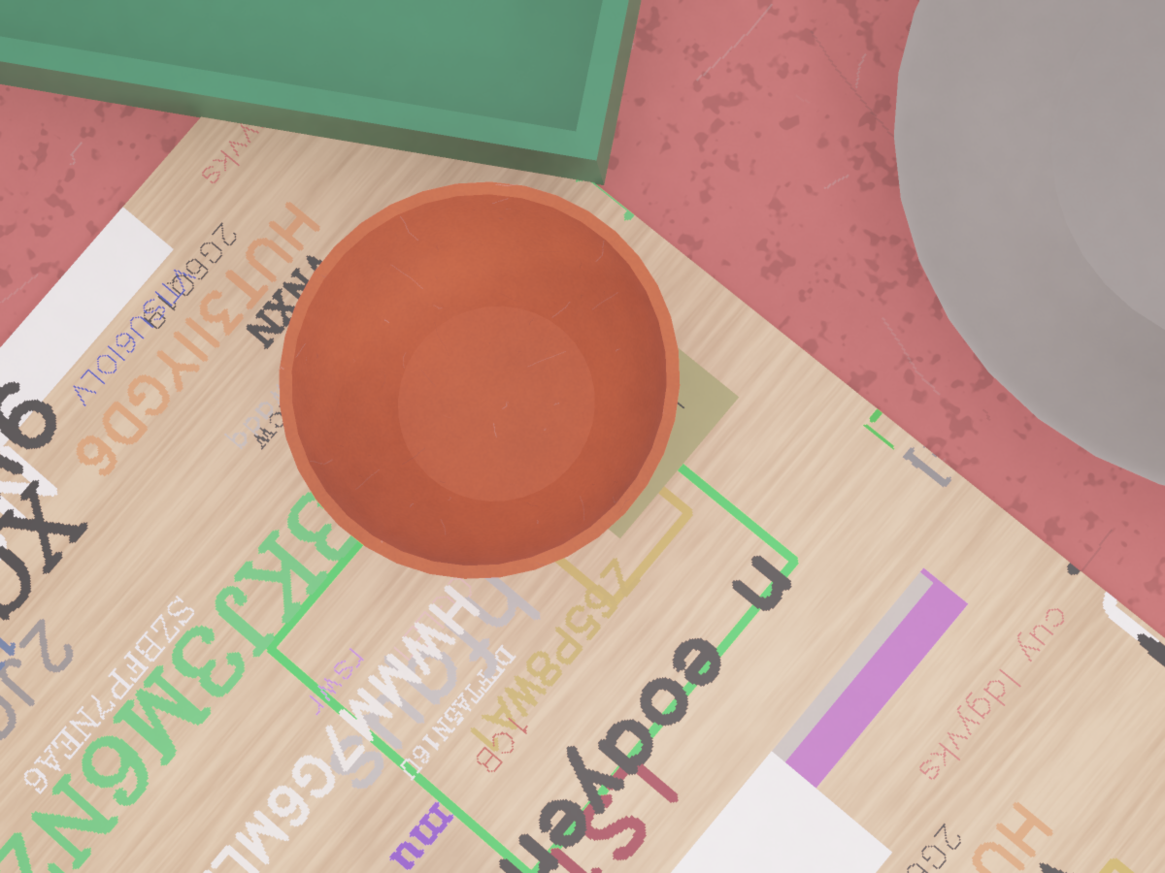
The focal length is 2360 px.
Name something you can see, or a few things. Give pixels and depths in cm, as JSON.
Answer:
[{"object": "bowl", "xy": [479, 380], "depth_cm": 57.5}]

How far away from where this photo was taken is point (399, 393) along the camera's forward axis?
0.576 meters

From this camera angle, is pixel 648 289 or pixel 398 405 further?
pixel 398 405

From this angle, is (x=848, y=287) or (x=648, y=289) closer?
(x=648, y=289)

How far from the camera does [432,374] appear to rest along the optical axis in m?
0.576

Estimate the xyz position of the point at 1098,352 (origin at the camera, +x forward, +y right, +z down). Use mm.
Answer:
(556, 122, -20)

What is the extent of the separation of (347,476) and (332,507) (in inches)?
0.72

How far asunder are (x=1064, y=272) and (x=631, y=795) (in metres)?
0.162

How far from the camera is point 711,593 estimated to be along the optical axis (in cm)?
56.5

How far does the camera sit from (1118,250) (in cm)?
56.7

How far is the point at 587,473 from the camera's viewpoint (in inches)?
22.22

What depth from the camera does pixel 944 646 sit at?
0.558 meters

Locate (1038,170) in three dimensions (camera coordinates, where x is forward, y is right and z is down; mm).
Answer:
(570, 110, -64)

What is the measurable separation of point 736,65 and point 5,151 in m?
0.187

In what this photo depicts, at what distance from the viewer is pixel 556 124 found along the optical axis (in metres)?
0.586

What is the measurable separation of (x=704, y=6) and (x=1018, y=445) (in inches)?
5.31

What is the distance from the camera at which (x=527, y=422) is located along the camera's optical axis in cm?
57.2
